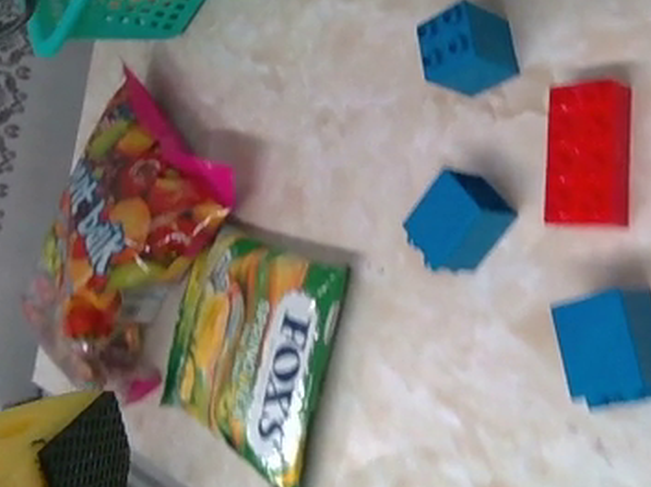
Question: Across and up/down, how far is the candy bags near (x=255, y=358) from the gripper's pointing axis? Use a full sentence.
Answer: The alignment correction needed for the candy bags near (x=255, y=358) in the gripper's frame is 3.4 in left and 8.8 in down.

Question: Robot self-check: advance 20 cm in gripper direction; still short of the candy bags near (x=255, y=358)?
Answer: Yep

